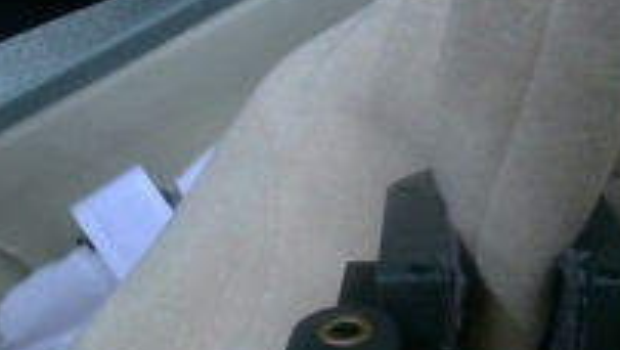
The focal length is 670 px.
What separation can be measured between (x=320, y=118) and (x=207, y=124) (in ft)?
0.65

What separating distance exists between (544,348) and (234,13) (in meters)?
0.24

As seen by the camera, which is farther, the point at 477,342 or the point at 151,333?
the point at 151,333

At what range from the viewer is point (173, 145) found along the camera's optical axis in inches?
12.47

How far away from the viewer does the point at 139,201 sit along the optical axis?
9.05 inches

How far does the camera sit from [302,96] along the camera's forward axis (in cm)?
13.5

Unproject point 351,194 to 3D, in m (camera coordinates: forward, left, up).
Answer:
(0.115, -0.007, -0.003)

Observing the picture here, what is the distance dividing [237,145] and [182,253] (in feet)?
0.08

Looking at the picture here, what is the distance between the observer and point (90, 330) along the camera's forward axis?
0.412 feet

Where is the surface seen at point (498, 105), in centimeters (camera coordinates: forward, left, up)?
(7.6, -2.2, 0.8)

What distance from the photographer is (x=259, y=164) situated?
0.13 metres

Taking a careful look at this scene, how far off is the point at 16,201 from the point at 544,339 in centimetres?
25.0

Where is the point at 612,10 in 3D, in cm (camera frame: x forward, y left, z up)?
(6.3, -3.0, 1.6)

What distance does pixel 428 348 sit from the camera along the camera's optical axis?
7.3 cm

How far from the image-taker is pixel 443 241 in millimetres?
79

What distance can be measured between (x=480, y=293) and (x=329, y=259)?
0.03m

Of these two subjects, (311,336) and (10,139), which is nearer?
(311,336)

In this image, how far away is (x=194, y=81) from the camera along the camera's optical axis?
0.993 ft

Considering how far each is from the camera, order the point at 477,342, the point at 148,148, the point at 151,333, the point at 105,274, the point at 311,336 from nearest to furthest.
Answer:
the point at 311,336
the point at 477,342
the point at 151,333
the point at 105,274
the point at 148,148

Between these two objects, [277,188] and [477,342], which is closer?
[477,342]

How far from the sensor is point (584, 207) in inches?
3.00

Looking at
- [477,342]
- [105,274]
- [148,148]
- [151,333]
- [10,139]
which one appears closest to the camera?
[477,342]

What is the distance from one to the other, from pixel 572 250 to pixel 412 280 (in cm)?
2.1
